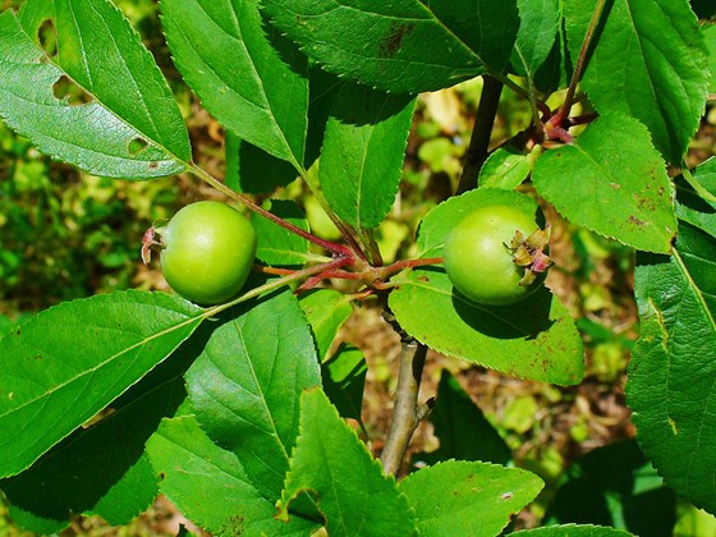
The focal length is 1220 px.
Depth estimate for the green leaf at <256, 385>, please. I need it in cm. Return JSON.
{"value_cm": 29}
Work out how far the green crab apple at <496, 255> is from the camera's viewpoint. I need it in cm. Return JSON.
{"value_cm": 27}
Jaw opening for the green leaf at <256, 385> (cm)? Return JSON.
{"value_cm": 3}
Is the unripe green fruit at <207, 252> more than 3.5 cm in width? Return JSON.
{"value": false}
